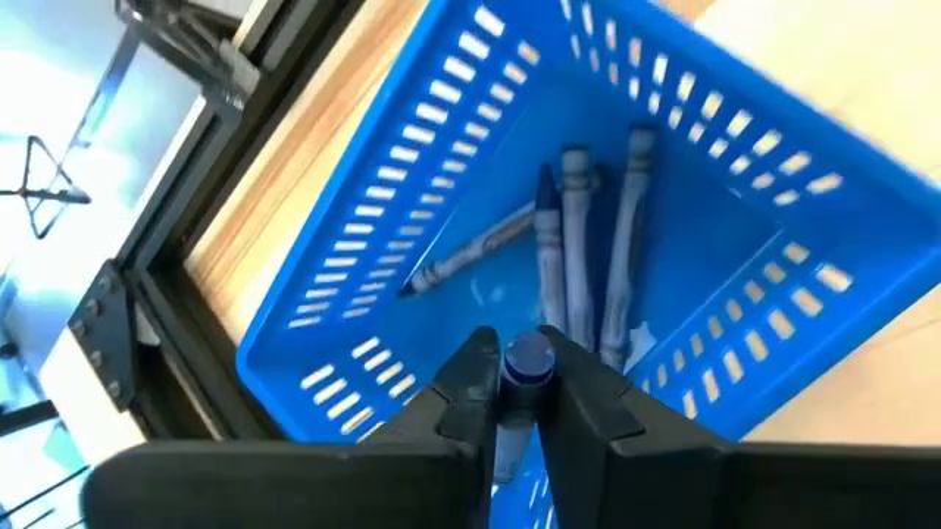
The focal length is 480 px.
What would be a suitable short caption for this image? Gripper holding a crayon over a blue basket
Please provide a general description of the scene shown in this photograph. A black gripper holds a crayon-like stick with a dark blue end above a blue plastic basket with slotted sides. Several more crayons lie on the bottom of the basket, which rests on a light wooden surface. A black frame and a bright, blurred background are visible on the left.
What is the forward (approach-axis) distance from the jaw tips to the blue basket @ (368, 234)? Report lengths in m. Number only. 0.049
Check whether the blue basket @ (368, 234) lies right of the TCP. no
In the image seen by the wrist camera, must the arm shift upward or downward to aim at the blue basket @ (368, 234)? up
